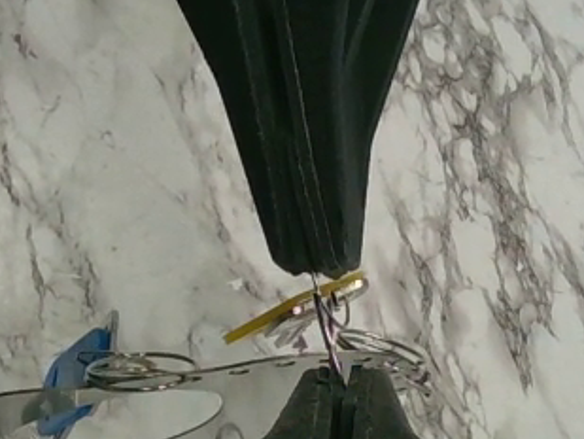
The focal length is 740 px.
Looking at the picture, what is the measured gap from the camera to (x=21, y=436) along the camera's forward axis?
305mm

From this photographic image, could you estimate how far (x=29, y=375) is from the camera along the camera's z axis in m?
0.321

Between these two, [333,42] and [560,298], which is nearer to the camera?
[333,42]

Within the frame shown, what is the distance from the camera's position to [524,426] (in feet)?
1.479

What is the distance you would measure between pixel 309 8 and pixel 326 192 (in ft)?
0.108

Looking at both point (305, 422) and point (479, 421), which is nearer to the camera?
point (305, 422)

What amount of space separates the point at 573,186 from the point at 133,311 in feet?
1.248

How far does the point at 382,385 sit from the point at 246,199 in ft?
0.952

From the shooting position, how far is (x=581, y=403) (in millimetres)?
487

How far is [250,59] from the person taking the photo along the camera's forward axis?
13.0 cm

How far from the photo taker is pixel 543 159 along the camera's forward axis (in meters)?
0.571

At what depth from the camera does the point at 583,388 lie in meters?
0.494

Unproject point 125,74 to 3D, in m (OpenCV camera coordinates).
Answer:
(-0.085, -0.074, 0.405)

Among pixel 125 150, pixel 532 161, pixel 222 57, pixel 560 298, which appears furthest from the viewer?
pixel 532 161

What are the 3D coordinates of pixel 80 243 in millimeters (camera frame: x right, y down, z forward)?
(-97, 12, 356)

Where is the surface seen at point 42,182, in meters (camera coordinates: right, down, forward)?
(-0.113, -0.016, 0.359)

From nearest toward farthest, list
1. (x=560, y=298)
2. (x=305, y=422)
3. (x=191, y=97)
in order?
(x=305, y=422), (x=191, y=97), (x=560, y=298)

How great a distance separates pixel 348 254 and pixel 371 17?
0.052 metres

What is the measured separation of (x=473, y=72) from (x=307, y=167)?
0.460m

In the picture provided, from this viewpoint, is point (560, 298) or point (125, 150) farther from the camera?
point (560, 298)

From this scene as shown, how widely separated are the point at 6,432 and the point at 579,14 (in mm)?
611

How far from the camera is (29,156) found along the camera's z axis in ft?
1.183

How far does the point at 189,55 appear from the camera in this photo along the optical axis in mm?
431
